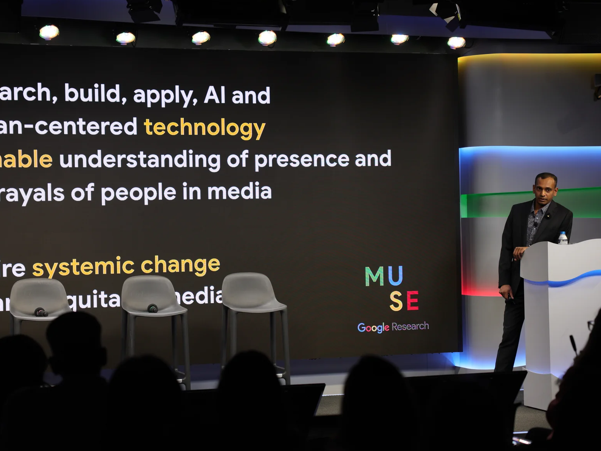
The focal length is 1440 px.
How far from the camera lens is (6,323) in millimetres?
10947

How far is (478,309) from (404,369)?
0.85 metres

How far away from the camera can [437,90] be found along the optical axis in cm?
1245

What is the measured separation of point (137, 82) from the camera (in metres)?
11.5

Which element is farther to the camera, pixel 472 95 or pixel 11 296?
pixel 472 95

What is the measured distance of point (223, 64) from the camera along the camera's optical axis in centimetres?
1179

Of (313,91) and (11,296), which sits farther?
(313,91)

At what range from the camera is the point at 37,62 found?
11.1m

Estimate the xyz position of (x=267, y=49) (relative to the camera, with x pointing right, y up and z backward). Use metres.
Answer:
(-0.28, 1.46, -11.98)

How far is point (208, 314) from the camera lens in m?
11.6

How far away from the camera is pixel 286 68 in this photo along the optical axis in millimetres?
11996

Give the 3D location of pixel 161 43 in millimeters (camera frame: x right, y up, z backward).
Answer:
(-1126, 1482, -11702)

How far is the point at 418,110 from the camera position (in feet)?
40.6

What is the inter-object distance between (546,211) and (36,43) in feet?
13.5

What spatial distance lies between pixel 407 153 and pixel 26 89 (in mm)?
3309

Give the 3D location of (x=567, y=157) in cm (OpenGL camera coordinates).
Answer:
(234, 59, -1265)

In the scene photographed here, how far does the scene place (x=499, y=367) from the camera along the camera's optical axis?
35.0 feet

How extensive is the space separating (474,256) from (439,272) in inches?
13.3

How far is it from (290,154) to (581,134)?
104 inches

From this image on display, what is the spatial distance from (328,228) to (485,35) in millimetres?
2410
